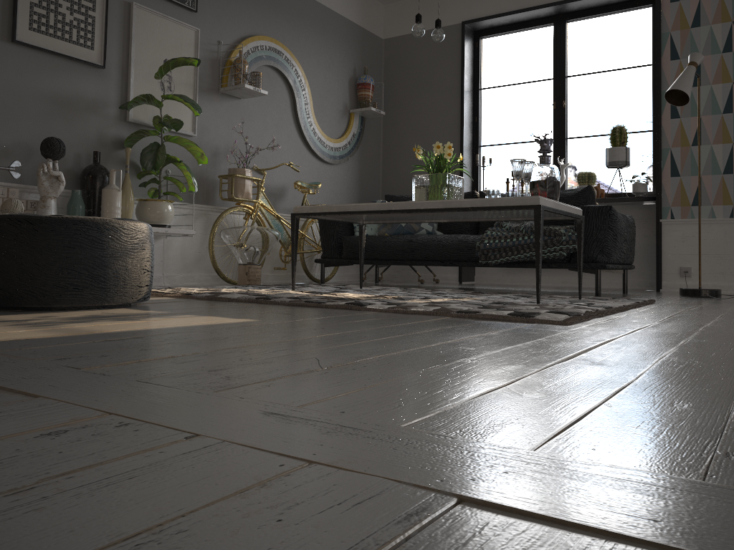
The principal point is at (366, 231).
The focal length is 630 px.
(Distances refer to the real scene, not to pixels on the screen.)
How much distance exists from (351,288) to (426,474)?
360cm

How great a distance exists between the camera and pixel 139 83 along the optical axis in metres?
4.25

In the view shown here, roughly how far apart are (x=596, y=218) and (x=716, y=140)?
1883 mm

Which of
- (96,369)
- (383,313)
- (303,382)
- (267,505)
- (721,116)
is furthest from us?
(721,116)

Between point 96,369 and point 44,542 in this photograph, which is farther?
point 96,369

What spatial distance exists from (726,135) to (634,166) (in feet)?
105

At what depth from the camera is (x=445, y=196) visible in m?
3.41

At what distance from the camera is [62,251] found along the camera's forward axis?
2.23m

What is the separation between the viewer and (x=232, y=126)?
16.4ft

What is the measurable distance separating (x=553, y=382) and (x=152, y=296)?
8.72 ft

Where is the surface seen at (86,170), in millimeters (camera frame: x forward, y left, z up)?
(3811, 1686, 371)

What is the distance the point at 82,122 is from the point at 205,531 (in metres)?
3.95

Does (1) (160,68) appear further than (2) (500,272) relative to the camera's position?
No

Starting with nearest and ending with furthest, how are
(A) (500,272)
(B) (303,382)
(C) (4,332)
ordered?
(B) (303,382) → (C) (4,332) → (A) (500,272)

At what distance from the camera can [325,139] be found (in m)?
5.95

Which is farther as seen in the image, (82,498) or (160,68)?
(160,68)

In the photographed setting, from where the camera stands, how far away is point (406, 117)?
6.69 m

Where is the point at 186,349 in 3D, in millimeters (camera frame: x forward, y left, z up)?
(1347, 384, -251)

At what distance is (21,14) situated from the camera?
3597 mm

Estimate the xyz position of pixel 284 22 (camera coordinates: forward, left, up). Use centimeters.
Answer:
(553, 72, 183)

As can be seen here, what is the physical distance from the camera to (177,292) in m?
3.28

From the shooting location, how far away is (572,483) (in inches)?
22.0

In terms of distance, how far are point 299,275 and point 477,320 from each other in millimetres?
3571
